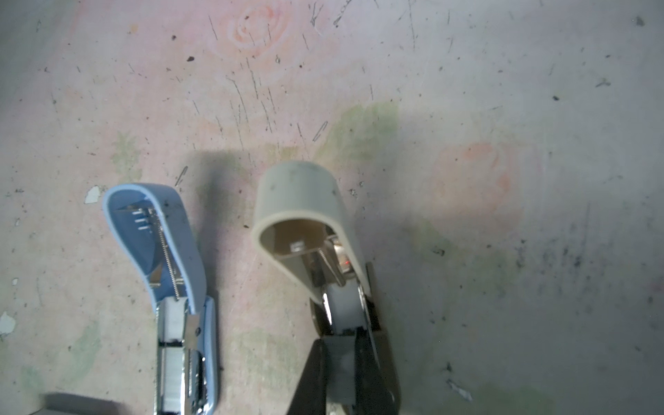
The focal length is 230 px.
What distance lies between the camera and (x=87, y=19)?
16.1 centimetres

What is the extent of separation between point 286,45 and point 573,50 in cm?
14.5

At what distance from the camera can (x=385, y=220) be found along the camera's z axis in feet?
0.382

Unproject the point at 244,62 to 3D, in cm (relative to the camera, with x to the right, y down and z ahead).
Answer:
(-5.5, -8.6, 13.9)

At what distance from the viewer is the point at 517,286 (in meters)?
0.105

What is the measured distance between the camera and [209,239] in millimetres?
131

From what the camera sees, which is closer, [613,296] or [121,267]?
[613,296]

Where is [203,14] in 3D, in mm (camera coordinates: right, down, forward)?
(-85, -119, 147)

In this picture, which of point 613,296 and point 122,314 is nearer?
point 613,296

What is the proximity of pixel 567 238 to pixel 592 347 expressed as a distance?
43 millimetres

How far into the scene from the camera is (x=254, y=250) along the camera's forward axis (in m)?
0.126

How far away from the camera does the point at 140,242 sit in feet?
0.354

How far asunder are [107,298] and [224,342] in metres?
0.079

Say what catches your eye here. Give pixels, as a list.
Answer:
- beige stapler [305,216]

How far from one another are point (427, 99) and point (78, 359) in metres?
0.239

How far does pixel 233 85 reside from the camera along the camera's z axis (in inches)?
5.44

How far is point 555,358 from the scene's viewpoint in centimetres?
9.9
